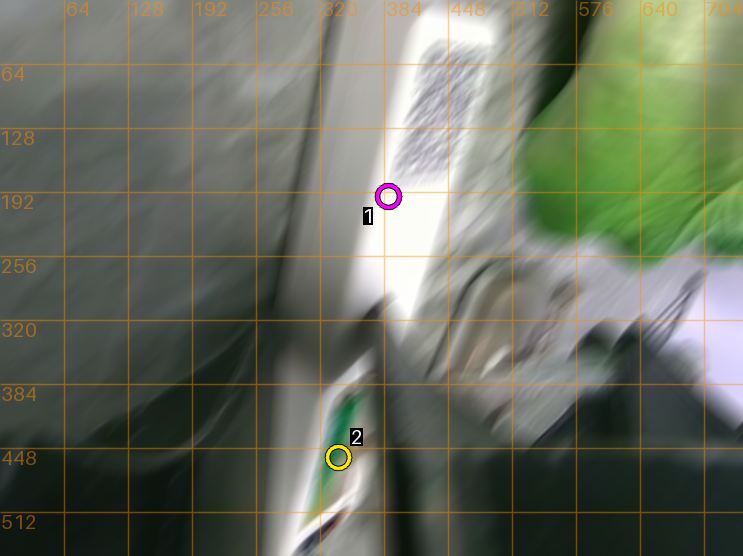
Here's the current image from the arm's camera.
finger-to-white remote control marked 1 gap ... 3.7 centimeters
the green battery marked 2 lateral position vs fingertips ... 0.2 centimeters to the right
